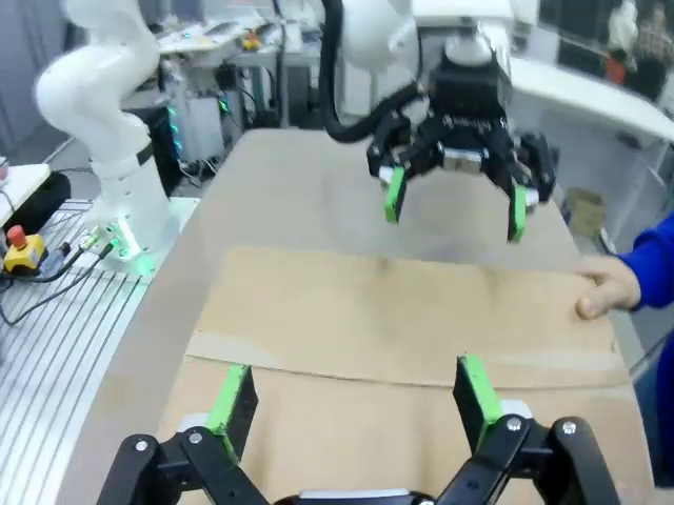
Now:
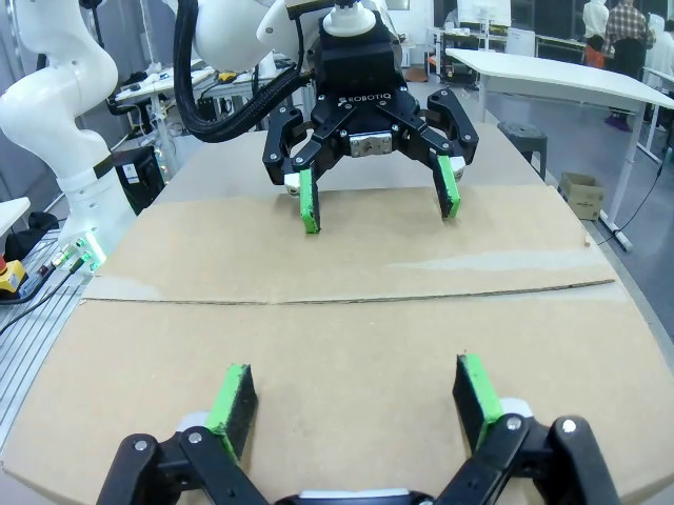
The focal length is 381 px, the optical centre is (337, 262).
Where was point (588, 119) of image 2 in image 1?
[599, 129]
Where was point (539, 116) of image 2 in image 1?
[553, 122]
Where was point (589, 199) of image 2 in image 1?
[593, 217]
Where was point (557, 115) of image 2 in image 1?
[570, 122]
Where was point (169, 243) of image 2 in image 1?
[271, 301]
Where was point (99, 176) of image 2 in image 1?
[141, 163]
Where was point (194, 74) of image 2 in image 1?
[218, 38]
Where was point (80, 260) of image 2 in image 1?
[110, 245]
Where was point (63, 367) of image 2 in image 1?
hidden
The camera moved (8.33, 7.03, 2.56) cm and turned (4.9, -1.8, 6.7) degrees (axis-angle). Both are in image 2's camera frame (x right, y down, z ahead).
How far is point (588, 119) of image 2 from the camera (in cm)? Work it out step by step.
Same point in image 1: (599, 129)
Lens distortion: too large to triangulate
Estimated depth ≈ 327.8 cm
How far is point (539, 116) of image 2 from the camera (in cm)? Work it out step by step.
Same point in image 1: (553, 122)
Lens distortion: too large to triangulate
Estimated depth ≈ 326.9 cm
